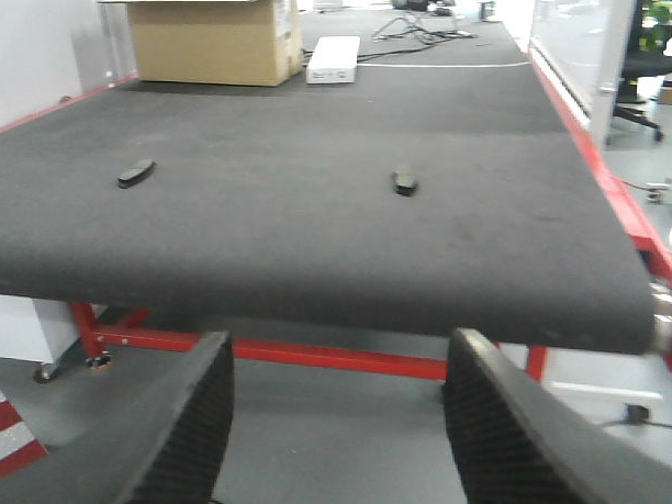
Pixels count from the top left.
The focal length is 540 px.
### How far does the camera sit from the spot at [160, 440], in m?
About 0.08 m.

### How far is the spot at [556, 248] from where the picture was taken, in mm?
About 717 mm.

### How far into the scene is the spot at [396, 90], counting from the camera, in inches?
It's roughly 60 in from the lens.

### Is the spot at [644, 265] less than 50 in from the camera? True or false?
True

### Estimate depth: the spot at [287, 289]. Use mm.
It's roughly 710 mm from the lens.

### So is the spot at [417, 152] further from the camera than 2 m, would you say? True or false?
False

